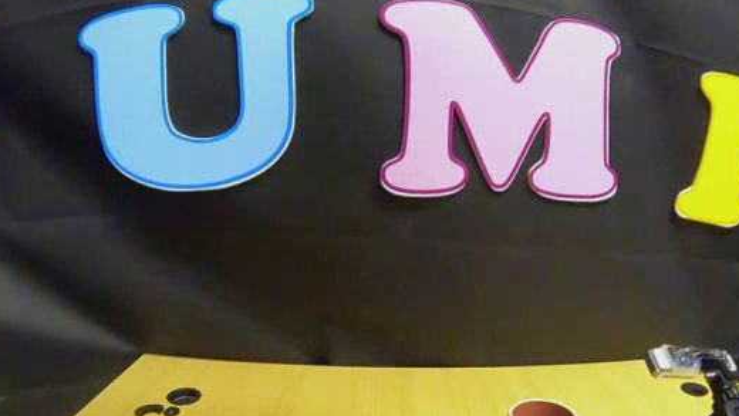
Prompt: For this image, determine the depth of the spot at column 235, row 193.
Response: Maybe 605 millimetres.

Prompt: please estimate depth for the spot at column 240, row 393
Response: I'd say 594 millimetres.

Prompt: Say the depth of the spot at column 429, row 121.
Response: Roughly 589 millimetres from the viewpoint.

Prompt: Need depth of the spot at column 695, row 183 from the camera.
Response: It's 619 millimetres away.

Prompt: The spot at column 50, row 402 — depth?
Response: 572 millimetres or so.

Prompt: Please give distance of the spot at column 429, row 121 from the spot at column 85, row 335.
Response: I'd say 669 millimetres.

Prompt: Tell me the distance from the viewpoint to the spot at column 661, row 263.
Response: Roughly 649 millimetres.

